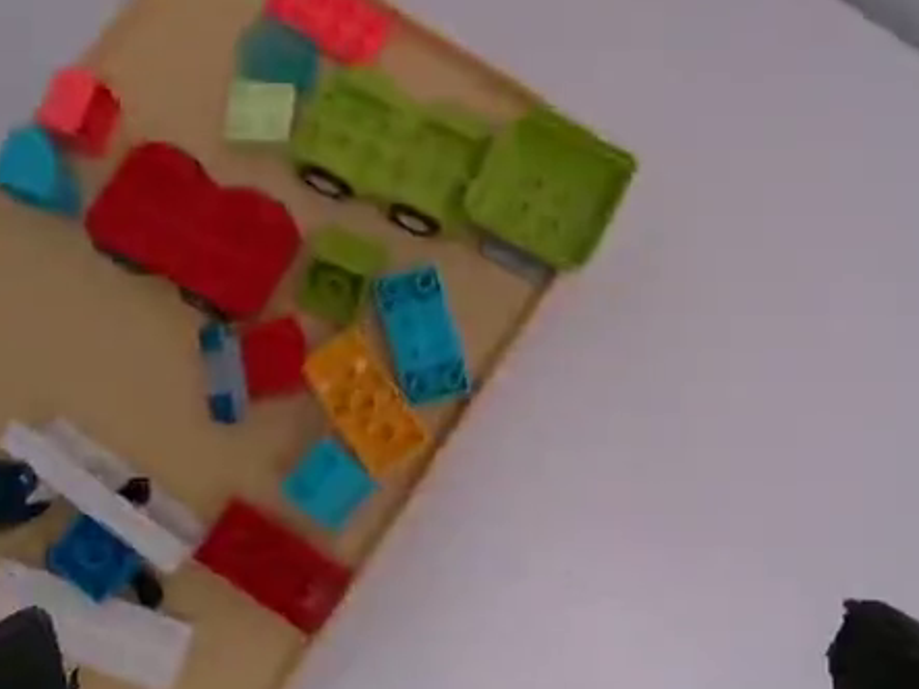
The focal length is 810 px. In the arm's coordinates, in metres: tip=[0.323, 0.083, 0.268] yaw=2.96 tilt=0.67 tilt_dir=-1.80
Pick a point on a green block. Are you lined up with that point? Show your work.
Green block: pixel (345, 260)
Where the gripper would land if lowered straight down: (430, 561)
Gap right in the picture ~ -0.040 m
Gap up in the picture ~ 0.139 m
Picture right, in the arm's axes = (cos(yaw), sin(yaw)) = (cos(2.96), sin(2.96)) = (-0.984, 0.181)
Picture up, in the arm's axes = (-sin(yaw), cos(yaw)) = (-0.181, -0.984)
Move = gap right * picture right + gap up * picture up = -0.040 * (-0.984, 0.181) + 0.139 * (-0.181, -0.984) = (0.014, -0.144) m
Goal = tip + move = (0.323, 0.083) + (0.014, -0.144) = (0.337, -0.061) m
Length of the move = sqrt(0.014**2 + (-0.144)**2) = 0.145 m
Lined up (within 0.02 m)? 0.145 >= 0.02, so no
